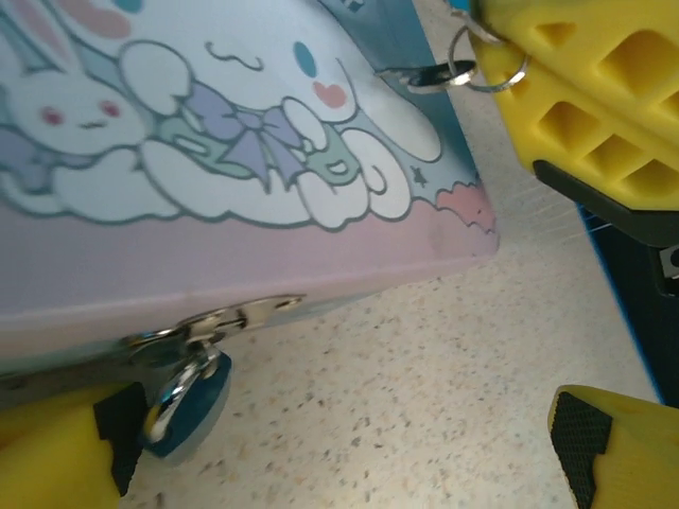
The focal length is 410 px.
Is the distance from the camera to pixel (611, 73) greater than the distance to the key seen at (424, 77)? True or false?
false

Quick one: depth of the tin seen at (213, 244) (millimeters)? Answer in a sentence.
From where the picture was taken, the tin seen at (213, 244) is about 54 mm away.

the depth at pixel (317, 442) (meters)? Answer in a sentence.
Pixel (317, 442) lies at roughly 0.141 m from the camera.

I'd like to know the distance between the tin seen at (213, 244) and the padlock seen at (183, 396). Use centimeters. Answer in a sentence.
In the real scene, the tin seen at (213, 244) and the padlock seen at (183, 396) are separated by 4.6 cm, point to point.

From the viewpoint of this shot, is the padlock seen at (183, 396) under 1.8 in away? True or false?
false

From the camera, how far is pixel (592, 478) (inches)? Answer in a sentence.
Along the camera's viewing axis, pixel (592, 478) is 3.1 in out.

